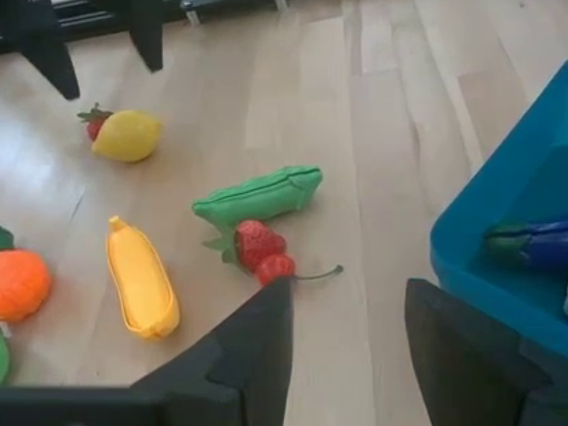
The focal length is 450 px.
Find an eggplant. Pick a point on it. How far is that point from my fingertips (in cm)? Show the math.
Where the fingertips would meet: at (349, 313), depth ≈ 10.9 cm
Eggplant: at (559, 241), depth ≈ 25.1 cm
Forward = object depth - fingertip depth = 25.1 - 10.9 = 14.2 cm
Right of the fingertips ≈ 13.2 cm
Down from the fingertips ≈ -1.5 cm
Distance = √(forward² + right² + down²) = √(14.2² + 13.2² + (-1.5)²) = 19.4 cm
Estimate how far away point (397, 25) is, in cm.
45.5
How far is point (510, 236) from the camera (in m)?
0.26
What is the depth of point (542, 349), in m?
0.07
